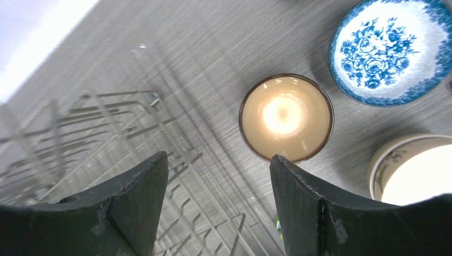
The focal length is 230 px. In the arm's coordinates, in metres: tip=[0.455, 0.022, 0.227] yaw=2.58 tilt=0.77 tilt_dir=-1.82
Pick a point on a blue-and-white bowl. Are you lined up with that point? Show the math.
Blue-and-white bowl: at (391, 45)
Going straight down, the gripper lands at: (256, 127)
Error right in the picture ≈ 0.158 m
Error up in the picture ≈ 0.102 m
Picture right, in the arm's axes = (cos(yaw), sin(yaw)) = (cos(2.58), sin(2.58)) = (-0.846, 0.533)
Picture up, in the arm's axes = (-sin(yaw), cos(yaw)) = (-0.533, -0.846)
Move = error right × picture right + error up × picture up = 0.158 × (-0.846, 0.533) + 0.102 × (-0.533, -0.846) = (-0.188, -0.002) m
Target = tip + move = (0.455, 0.022) + (-0.188, -0.002) = (0.267, 0.020) m
Distance to move = √((-0.188)² + (-0.002)²) = 0.188 m
Lined up (within 0.02 m)? 0.188 ≥ 0.02, so no
